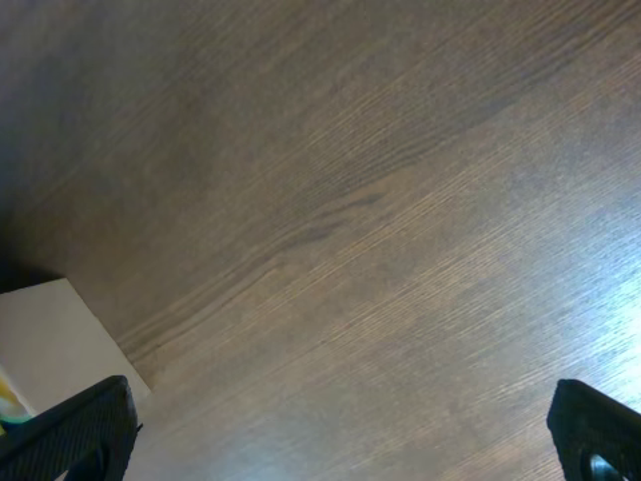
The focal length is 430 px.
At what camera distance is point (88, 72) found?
38.6 centimetres

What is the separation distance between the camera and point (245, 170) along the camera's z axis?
364 millimetres

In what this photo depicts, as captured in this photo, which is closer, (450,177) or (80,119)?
(450,177)

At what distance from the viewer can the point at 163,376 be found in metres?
0.408

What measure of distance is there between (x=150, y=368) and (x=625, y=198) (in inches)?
16.58

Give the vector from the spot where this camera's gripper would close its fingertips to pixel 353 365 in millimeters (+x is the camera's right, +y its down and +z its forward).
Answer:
(23, 70, 269)

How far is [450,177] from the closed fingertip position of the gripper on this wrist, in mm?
263

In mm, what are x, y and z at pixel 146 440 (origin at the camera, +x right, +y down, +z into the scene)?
(-165, 191, 422)

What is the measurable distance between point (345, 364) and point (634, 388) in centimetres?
22.4

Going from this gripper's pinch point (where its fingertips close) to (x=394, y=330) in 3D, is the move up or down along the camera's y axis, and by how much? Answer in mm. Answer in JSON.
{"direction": "down", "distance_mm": 39}

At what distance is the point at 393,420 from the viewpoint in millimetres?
362

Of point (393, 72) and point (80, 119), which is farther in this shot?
point (80, 119)

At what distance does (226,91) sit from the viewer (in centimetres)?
35.9

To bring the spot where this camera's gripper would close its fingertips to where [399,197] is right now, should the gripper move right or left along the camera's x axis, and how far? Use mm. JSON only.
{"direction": "right", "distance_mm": 57}

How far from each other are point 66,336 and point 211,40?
27.5cm

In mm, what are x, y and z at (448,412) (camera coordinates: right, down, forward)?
(105, 141, 350)

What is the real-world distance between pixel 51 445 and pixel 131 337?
1.208 ft

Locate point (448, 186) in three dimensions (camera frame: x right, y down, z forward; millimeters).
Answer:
(98, -42, 327)

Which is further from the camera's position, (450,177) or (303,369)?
(303,369)

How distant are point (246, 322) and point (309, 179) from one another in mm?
136

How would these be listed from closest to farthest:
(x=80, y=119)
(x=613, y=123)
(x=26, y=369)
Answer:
(x=613, y=123) < (x=26, y=369) < (x=80, y=119)

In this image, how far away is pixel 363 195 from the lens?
34.3 centimetres

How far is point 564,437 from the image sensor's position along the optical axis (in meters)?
0.087

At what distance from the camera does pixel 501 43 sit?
30.6cm

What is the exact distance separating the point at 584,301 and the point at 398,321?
14.1 cm

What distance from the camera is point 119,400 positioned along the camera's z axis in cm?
9.1

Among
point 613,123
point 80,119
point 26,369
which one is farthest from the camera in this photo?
point 80,119
